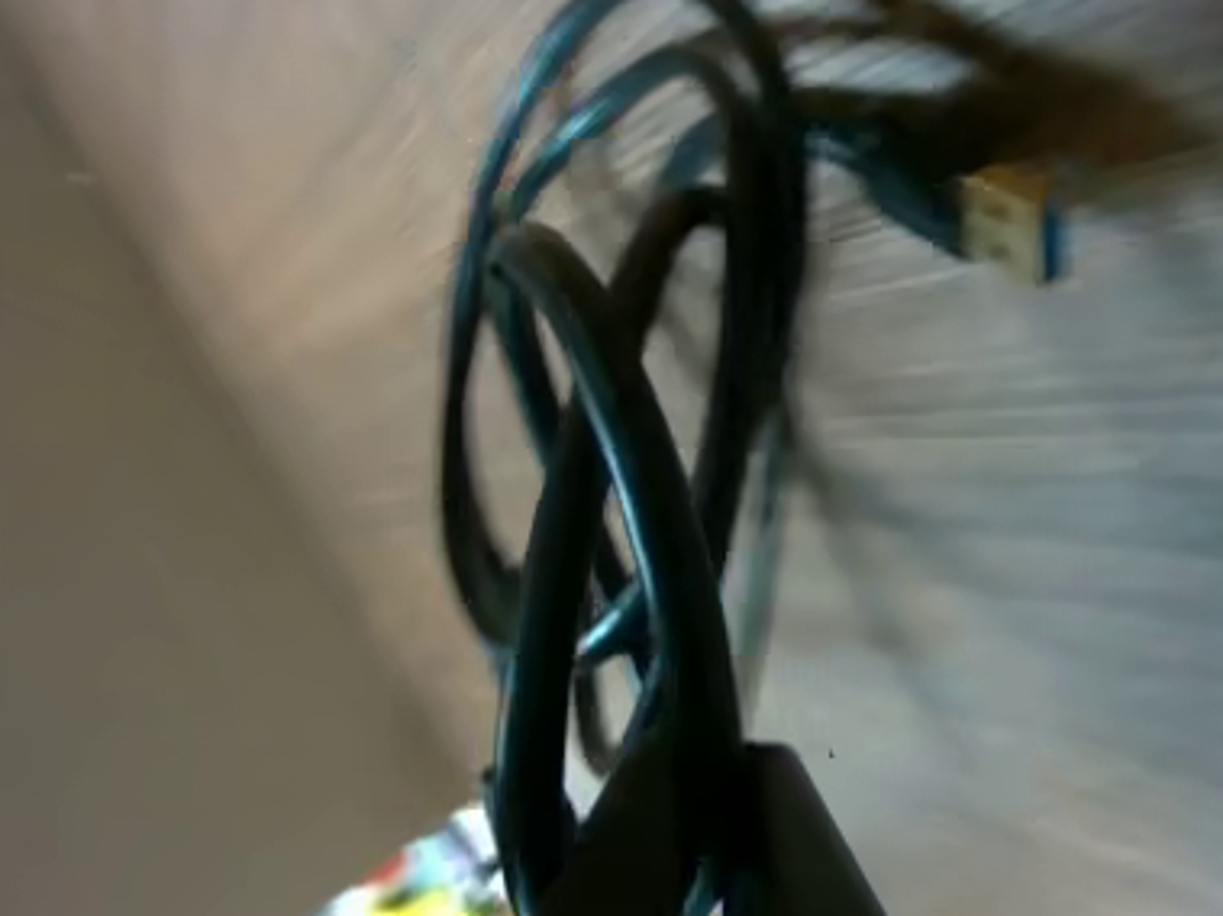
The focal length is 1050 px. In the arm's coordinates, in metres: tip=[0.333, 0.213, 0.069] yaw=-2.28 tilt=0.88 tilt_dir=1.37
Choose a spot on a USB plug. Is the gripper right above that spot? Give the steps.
USB plug: pixel (1005, 224)
Going straight down, the gripper lands at: (1171, 374)
Gap right in the picture ≈ -0.025 m
Gap up in the picture ≈ 0.013 m
Picture right, in the arm's axes = (cos(yaw), sin(yaw)) = (cos(-2.28), sin(-2.28)) = (-0.651, -0.759)
Picture up, in the arm's axes = (-sin(yaw), cos(yaw)) = (0.759, -0.651)
Move = gap right · picture right + gap up · picture up = -0.025 · (-0.651, -0.759) + 0.013 · (0.759, -0.651) = (0.026, 0.011) m
New position = tip + move = (0.333, 0.213) + (0.026, 0.011) = (0.359, 0.224) m
Distance to move = √(0.026² + 0.011²) = 0.028 m
Lined up (within 0.02 m)? 0.028 ≥ 0.02, so no
